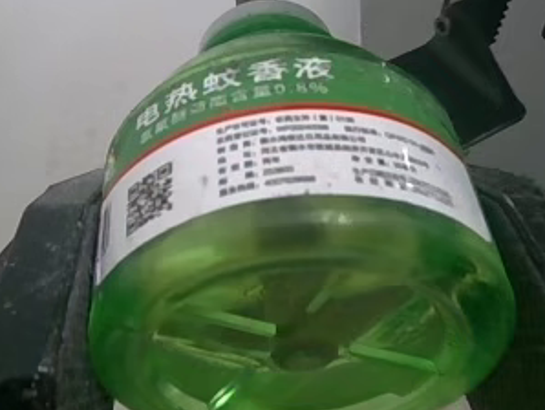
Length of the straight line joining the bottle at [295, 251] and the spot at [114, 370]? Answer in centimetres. 2.3 centimetres
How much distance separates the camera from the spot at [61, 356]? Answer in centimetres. 6.1 centimetres
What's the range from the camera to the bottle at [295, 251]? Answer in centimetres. 6.1 centimetres
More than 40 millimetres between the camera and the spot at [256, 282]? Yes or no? yes
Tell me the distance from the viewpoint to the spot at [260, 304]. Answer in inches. 2.7 inches
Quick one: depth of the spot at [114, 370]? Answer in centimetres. 7.1 centimetres
